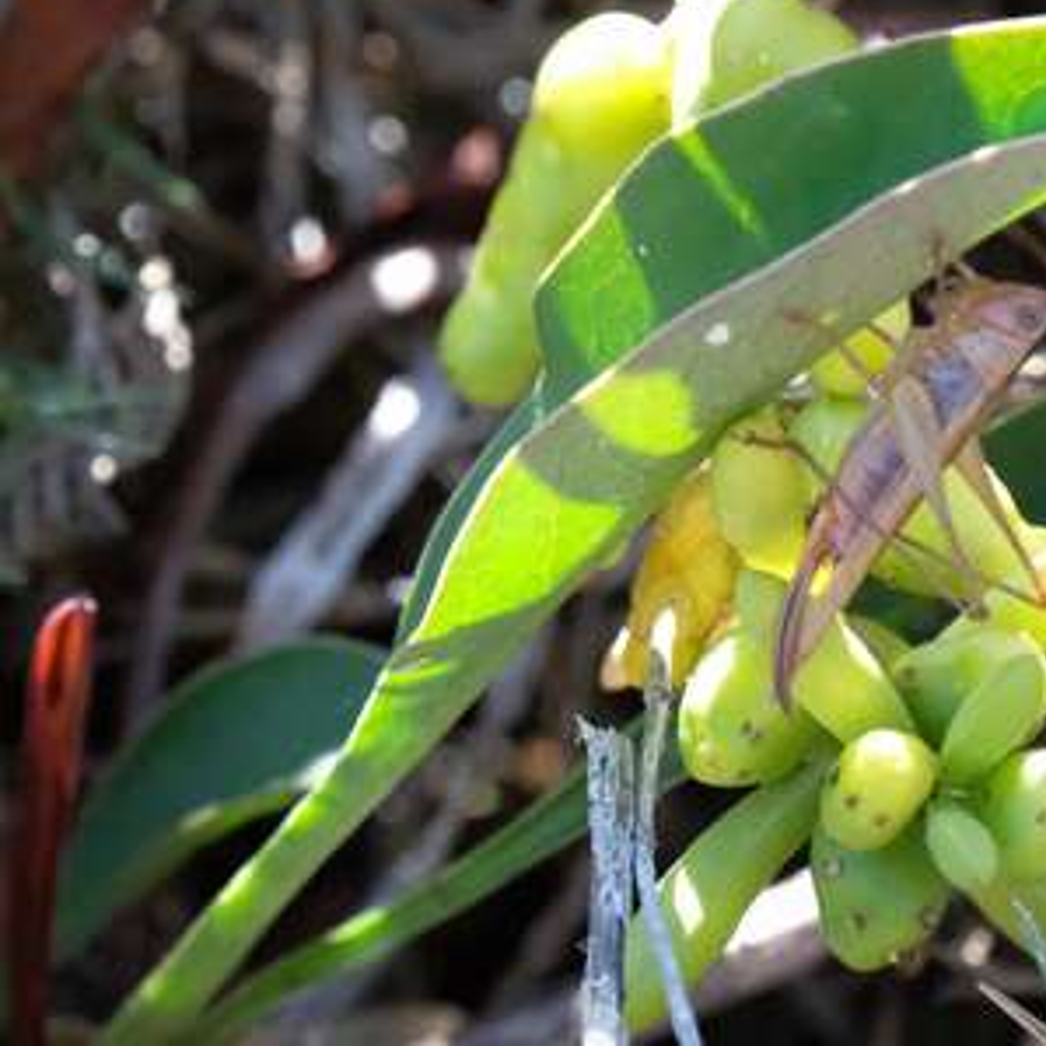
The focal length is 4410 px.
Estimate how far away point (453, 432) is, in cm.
38.1
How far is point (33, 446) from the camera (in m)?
0.365
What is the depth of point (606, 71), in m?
0.290
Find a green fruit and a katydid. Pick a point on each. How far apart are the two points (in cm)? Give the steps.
Green fruit: pixel (554, 190), depth ≈ 29.7 cm
Katydid: pixel (914, 453), depth ≈ 26.9 cm
Offset in the image plane ≈ 3.0 cm
Depth offset = 29.7 − 26.9 = 2.8 cm
Total distance = √(offset in the image plane² + depth offset²) = √(3.0² + 2.8²) = 4.1 cm
